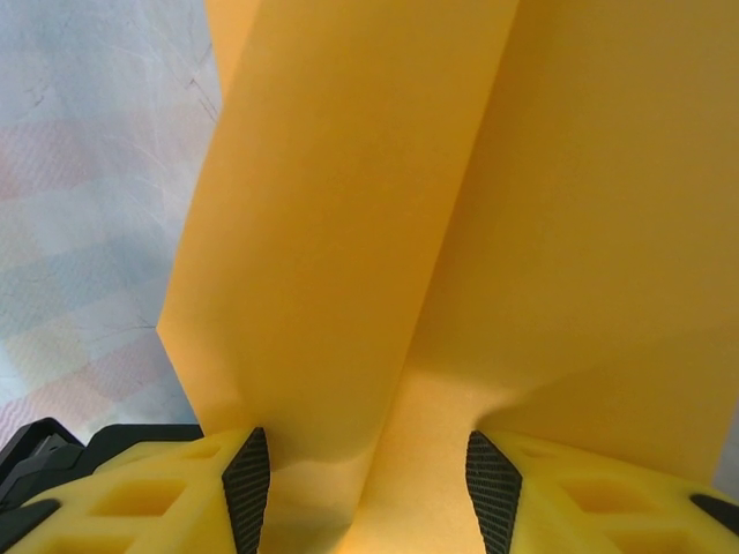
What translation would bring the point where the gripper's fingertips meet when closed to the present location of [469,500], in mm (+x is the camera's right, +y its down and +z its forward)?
(20, 11, 1)

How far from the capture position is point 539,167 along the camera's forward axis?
2.54 inches

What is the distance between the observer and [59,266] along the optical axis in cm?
18.7

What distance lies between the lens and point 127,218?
0.139m

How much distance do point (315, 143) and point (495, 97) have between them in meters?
0.029

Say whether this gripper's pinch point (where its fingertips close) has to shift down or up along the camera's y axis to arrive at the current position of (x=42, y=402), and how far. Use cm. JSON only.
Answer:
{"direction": "down", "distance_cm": 4.7}

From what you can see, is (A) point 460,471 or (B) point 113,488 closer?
(B) point 113,488

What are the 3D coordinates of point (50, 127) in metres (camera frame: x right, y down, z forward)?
(-0.102, -0.049, 0.146)

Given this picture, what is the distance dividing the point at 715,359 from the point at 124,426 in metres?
0.140

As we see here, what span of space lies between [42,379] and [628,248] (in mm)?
322

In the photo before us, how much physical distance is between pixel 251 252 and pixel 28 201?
151 mm

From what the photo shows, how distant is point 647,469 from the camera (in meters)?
0.069

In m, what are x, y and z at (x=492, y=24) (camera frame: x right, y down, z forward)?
(0.017, -0.034, 0.061)

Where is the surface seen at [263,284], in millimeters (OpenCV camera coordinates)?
(-19, 1, 86)

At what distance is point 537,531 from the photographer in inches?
2.39

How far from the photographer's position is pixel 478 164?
69 mm

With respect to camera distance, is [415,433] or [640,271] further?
[415,433]

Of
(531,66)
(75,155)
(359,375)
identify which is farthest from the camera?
(75,155)

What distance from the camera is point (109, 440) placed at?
5.01 inches

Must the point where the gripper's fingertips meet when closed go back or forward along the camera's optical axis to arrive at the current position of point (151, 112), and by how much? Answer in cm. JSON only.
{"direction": "forward", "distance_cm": 1.9}

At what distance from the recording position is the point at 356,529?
4.44 inches

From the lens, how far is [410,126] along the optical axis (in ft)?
0.232

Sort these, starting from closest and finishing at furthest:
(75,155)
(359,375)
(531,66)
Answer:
(531,66)
(359,375)
(75,155)

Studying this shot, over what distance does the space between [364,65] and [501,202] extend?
0.098ft

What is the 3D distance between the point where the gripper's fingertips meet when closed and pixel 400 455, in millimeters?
9

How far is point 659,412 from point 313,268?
6.0 centimetres

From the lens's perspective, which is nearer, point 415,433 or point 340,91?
point 340,91
